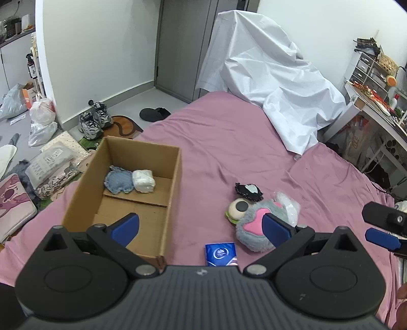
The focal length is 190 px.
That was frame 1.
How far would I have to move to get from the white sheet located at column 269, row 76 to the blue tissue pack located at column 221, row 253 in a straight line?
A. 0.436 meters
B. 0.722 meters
B.
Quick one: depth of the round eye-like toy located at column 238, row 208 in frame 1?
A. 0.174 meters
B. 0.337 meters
B.
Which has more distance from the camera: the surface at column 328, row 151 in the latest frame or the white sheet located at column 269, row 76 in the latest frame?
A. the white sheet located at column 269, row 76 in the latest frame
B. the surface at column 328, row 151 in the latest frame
A.
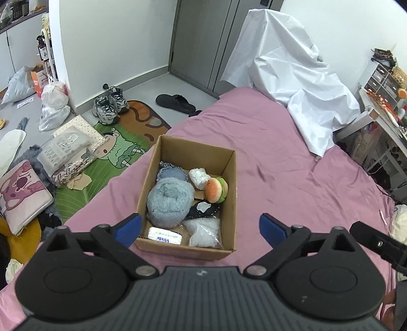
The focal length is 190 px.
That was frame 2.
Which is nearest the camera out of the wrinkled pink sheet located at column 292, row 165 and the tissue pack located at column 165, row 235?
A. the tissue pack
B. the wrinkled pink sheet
A.
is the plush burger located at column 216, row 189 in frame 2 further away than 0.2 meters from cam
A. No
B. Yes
B.
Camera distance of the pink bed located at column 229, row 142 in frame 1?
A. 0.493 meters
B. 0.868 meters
A.
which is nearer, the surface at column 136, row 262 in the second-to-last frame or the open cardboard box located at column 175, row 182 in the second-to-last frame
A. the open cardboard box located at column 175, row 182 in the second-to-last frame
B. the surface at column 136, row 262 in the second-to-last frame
B.
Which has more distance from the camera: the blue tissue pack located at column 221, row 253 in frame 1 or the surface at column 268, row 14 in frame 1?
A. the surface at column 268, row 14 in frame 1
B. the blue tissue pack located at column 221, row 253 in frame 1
A.
